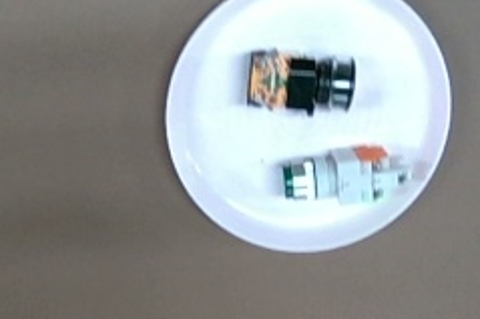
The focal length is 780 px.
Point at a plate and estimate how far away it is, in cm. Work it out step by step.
Position in the image: (231, 147)
Edges: (167, 111), (450, 111)
Apparent span = 450 − 167 = 283 px
True span ≈ 18.3 cm
Distance from the camera = focal length × true span ÷ apparent span = 780 × 18.3 ÷ 283 = 50.4 cm
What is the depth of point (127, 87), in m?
0.519
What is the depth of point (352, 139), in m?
0.520
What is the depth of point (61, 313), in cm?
58.5
